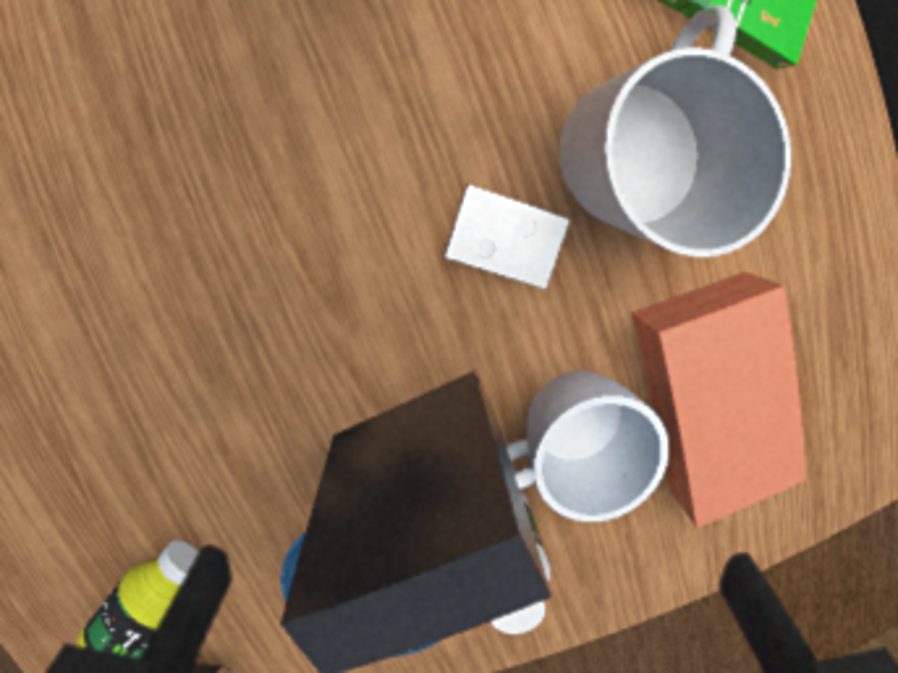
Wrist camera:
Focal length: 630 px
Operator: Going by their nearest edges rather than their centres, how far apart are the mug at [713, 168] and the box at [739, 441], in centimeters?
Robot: 4.8
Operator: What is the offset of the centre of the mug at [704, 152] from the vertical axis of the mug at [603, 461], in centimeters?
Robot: 17.4
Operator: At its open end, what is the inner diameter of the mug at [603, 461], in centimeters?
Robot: 7.2
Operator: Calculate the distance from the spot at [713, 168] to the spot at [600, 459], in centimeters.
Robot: 20.0
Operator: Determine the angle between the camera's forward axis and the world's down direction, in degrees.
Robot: 16
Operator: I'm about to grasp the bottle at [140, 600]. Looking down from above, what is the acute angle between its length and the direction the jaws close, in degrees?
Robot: 49
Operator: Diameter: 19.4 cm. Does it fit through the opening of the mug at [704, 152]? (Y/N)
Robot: N
